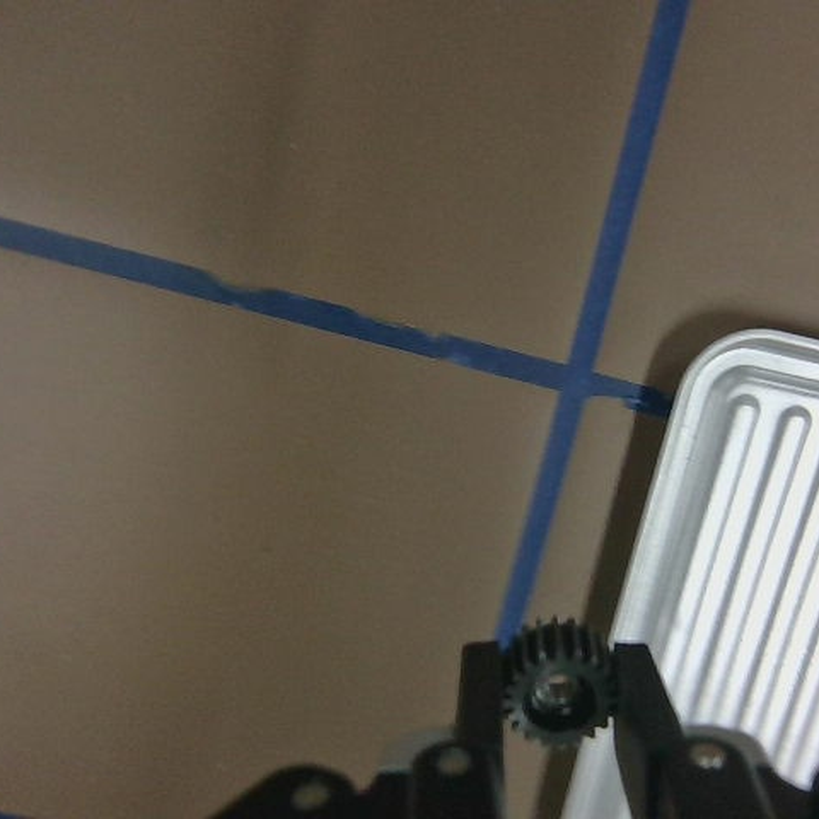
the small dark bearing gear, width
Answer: 21mm.
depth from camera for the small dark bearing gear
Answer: 147mm.
